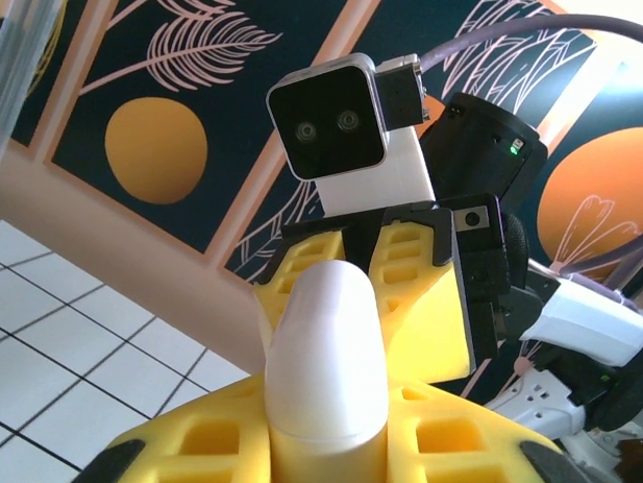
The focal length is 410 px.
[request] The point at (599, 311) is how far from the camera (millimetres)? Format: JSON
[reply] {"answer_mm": 350}
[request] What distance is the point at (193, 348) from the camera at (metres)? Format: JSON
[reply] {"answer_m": 0.665}
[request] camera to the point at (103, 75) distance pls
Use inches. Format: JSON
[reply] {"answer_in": 26.3}
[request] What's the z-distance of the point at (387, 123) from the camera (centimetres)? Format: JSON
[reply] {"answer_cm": 16.8}
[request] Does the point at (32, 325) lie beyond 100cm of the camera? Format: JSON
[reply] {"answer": false}
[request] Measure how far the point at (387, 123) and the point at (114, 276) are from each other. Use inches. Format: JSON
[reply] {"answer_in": 27.9}
